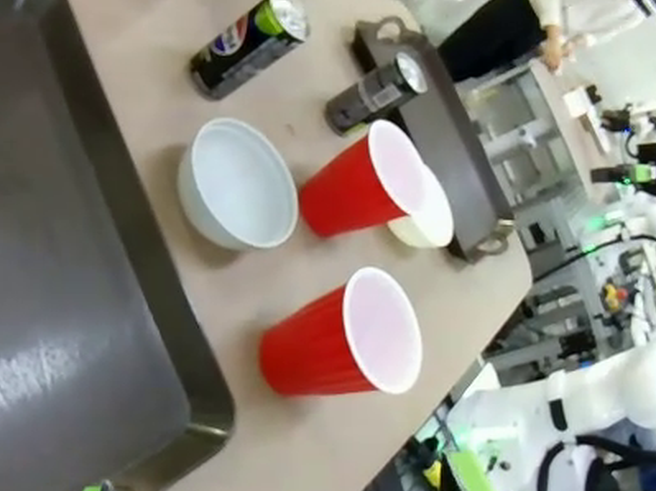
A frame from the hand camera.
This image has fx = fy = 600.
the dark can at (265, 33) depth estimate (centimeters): 48
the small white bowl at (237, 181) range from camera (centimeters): 52
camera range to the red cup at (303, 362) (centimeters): 45
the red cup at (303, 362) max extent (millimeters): 125
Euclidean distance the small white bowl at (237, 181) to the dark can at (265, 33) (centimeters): 13
